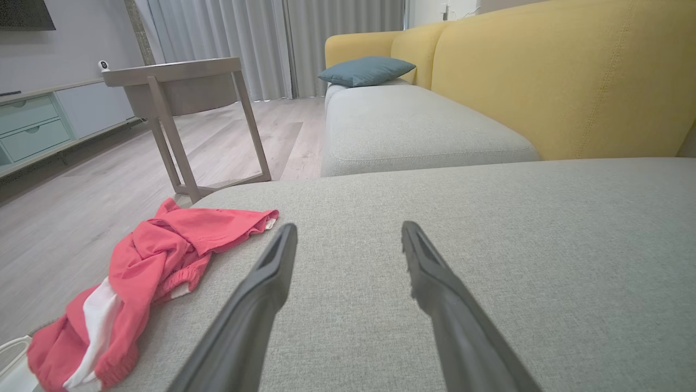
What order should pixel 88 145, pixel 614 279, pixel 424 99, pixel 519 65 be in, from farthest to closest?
1. pixel 88 145
2. pixel 424 99
3. pixel 519 65
4. pixel 614 279

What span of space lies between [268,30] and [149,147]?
7.016 ft

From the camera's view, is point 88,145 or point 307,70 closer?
point 88,145

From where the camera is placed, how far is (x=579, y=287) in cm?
23.0

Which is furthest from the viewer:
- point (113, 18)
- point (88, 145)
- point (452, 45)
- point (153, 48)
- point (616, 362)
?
point (153, 48)

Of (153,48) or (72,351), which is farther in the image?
(153,48)

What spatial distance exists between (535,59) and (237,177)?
53.21 inches

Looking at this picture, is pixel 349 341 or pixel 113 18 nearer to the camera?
pixel 349 341

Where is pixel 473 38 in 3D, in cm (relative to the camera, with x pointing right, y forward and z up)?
(50.8, 104.8, 68.1)

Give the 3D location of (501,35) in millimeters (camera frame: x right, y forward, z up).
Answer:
(519, 871, 583)

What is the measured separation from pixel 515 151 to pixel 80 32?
10.984ft

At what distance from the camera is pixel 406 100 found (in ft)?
3.474

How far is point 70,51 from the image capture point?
2.024m

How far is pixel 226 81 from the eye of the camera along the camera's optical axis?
3.155 feet

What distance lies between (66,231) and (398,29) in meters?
3.686

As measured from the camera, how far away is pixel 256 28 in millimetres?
3171

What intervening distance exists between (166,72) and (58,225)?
94.0cm

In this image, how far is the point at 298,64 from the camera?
3405mm

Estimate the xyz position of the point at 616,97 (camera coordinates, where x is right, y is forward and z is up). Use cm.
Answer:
(57.5, 53.7, 23.7)

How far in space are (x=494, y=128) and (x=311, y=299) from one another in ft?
2.434

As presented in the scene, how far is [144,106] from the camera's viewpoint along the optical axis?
0.848 metres

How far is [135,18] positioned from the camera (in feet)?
8.223

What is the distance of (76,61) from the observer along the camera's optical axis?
2.068 m
